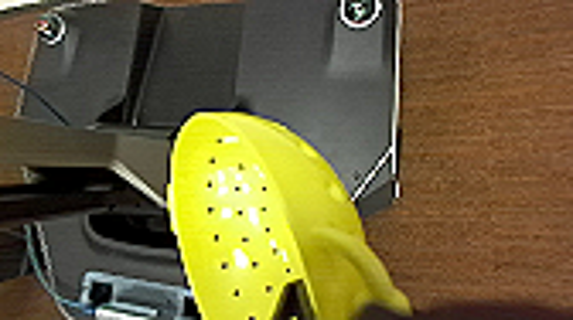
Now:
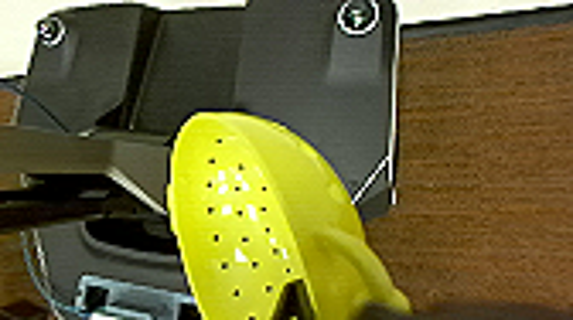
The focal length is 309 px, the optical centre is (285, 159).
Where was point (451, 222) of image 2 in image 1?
[456, 217]
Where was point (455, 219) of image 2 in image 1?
[460, 213]
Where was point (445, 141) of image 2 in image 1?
[451, 136]
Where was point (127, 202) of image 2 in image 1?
moved
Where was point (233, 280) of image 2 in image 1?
moved
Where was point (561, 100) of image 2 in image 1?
out of view
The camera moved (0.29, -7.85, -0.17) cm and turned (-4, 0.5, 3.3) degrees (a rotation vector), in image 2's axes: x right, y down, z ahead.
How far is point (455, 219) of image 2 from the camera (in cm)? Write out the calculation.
Match in image 1: (460, 213)
Lens distortion: small
With the camera's turn undone = (460, 213) rotated by (4, -0.5, -3.3) degrees = (457, 181)
Shift in y = 181 - 219 = -38 px
Pixels from centre = 181 - 159 = 22 px
Depth = (focal length × move down - pixels from centre × move ahead) / shift = (309 × (-7.85) - 22 × (-0.17)) / (-38) = (-2425.65 - (-3.74)) / (-38) = -2421.91 / (-38) = 63.7 cm
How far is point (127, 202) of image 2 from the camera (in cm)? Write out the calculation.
Match in image 1: it moved, so can't triangulate
Depth ≈ 29.3 cm
